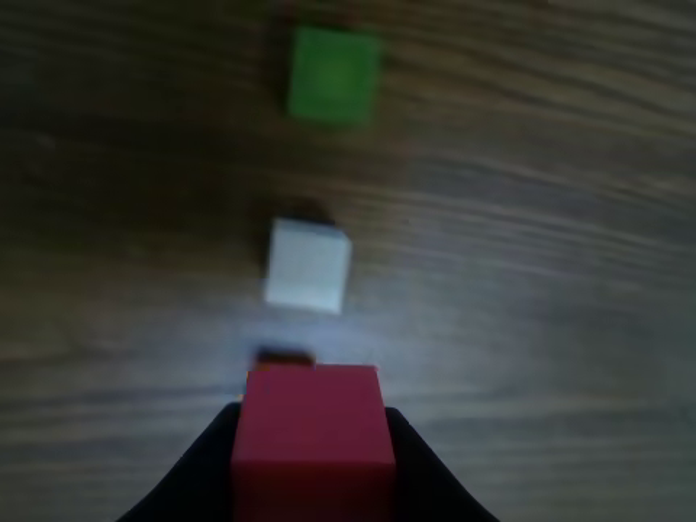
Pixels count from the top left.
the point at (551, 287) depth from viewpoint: 20 cm
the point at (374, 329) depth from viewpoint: 19 cm
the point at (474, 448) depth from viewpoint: 21 cm
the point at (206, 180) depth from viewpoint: 17 cm
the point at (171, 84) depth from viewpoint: 16 cm
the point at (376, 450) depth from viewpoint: 7 cm
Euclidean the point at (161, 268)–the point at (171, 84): 7 cm
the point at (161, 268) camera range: 18 cm
